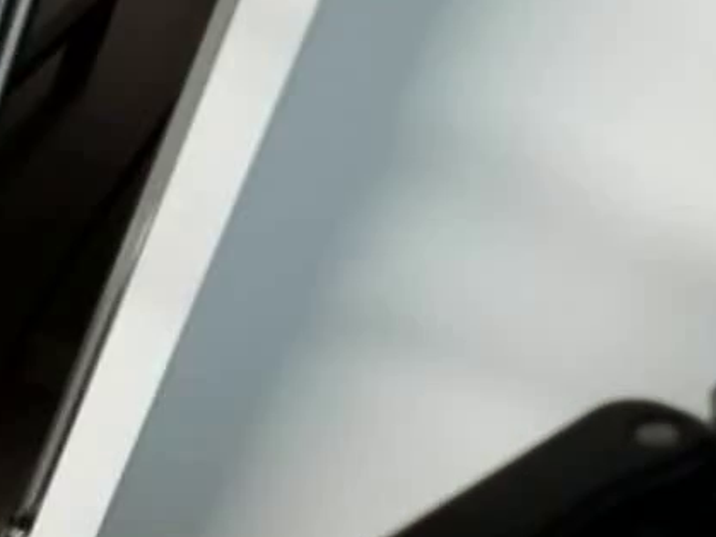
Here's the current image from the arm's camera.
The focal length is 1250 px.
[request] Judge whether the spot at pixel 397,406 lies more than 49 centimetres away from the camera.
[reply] no
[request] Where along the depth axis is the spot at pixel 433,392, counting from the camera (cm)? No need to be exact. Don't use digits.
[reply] thirty-six centimetres
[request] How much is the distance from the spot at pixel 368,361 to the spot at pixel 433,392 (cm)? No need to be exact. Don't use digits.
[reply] two centimetres
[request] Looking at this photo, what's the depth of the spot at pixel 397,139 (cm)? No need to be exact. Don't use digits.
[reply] thirty-three centimetres
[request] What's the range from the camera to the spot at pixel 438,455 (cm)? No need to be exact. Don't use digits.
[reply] thirty-seven centimetres
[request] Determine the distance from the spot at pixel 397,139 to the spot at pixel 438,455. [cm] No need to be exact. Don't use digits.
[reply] ten centimetres
